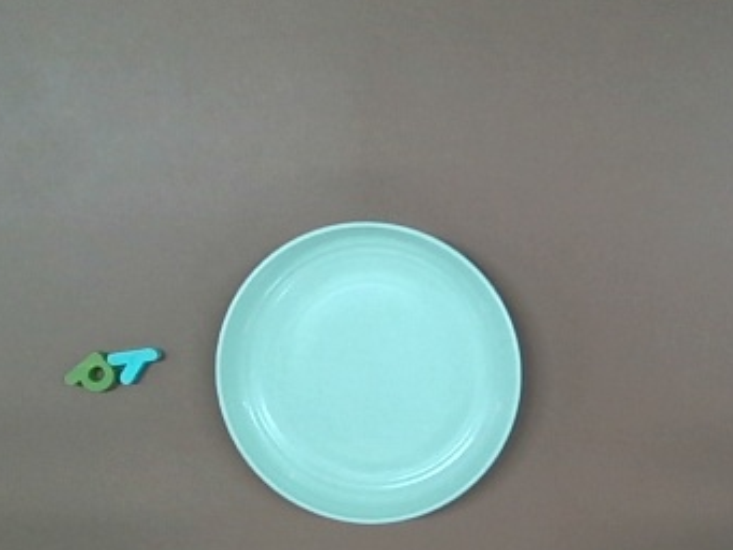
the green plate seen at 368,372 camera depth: 22 in.
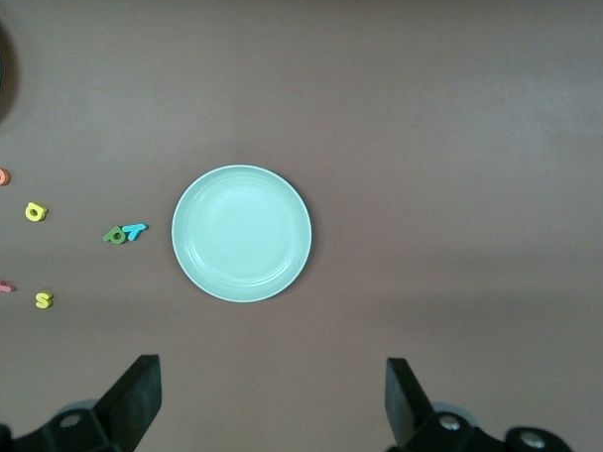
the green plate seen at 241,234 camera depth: 22 in.
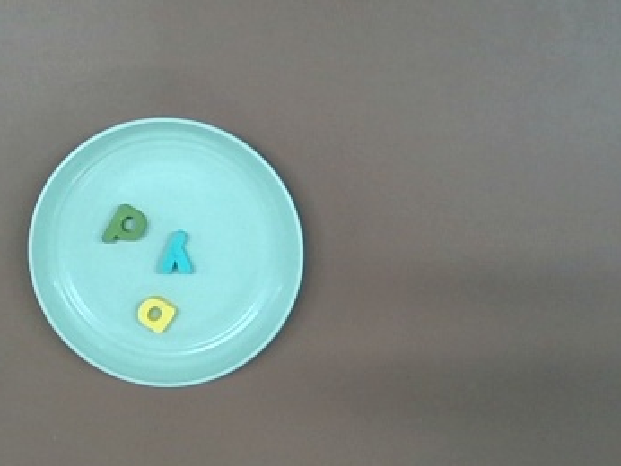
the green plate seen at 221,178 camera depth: 20 in.
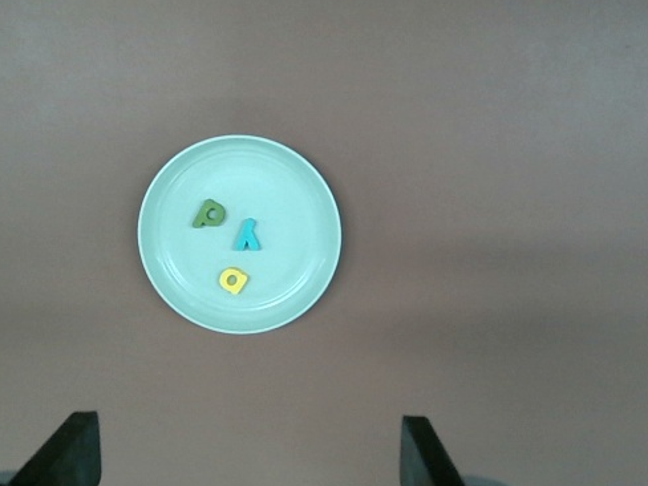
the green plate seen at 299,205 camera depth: 20 in.
